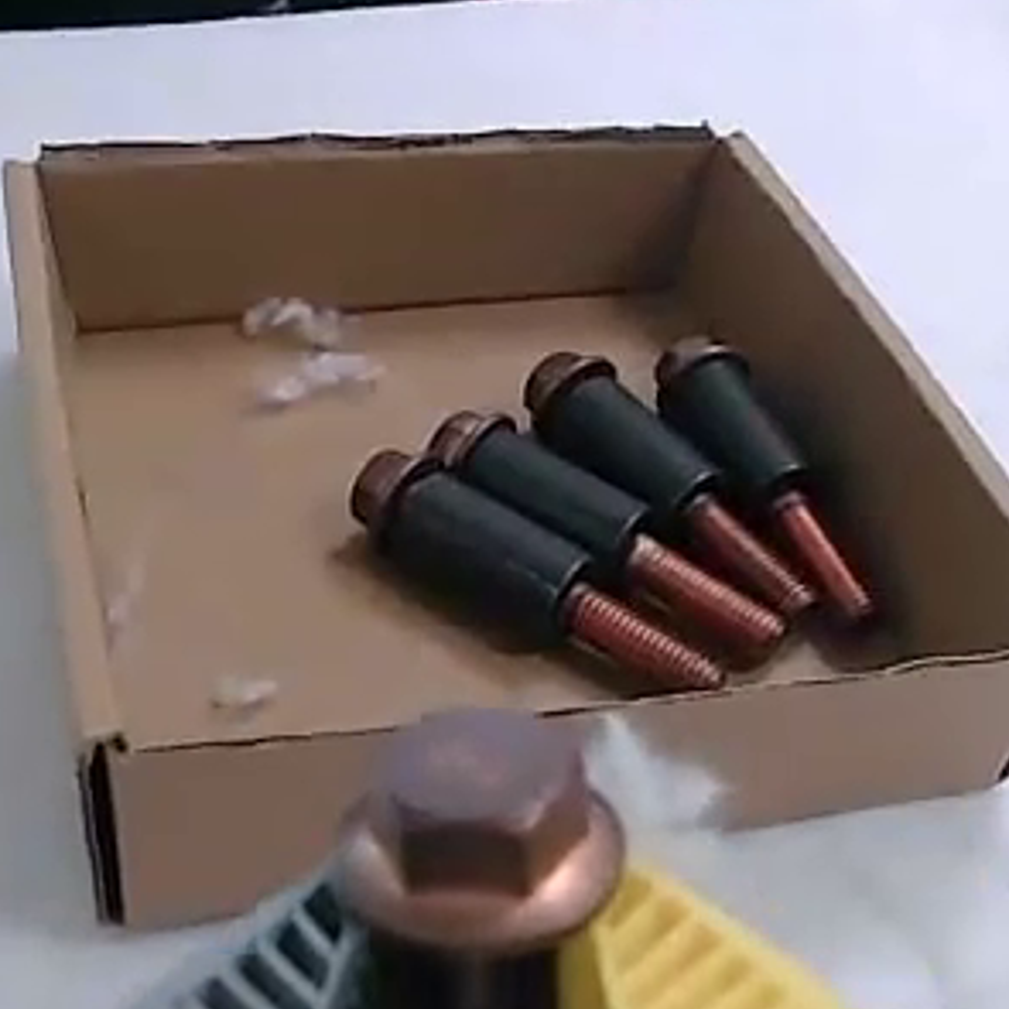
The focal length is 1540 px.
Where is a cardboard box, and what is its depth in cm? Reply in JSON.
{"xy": [480, 254], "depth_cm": 40.6}
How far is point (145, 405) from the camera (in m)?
0.373
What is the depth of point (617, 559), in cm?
33.3
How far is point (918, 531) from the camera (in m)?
0.331
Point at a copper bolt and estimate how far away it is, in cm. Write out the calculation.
Pixel: (480, 846)
Opposite edges: (462, 955), (506, 713)
Size in pixels = √((506 - 462)² + (955 - 713)²) = 246 px
Physical size ≈ 1.9 cm
Depth = focal length · physical size / size in pixels = 1540 · 1.9 / 246 = 11.9 cm
